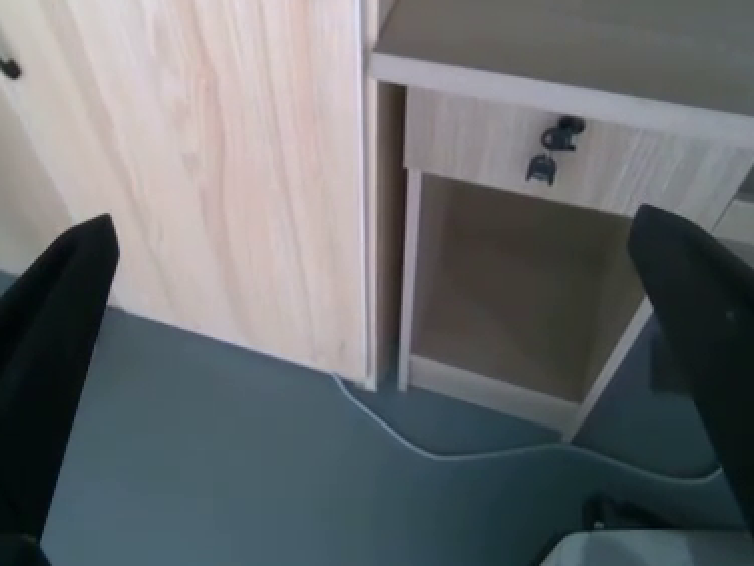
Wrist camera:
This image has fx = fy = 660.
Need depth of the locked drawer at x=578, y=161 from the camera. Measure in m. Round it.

0.58 m.

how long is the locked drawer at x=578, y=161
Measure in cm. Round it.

28 cm.

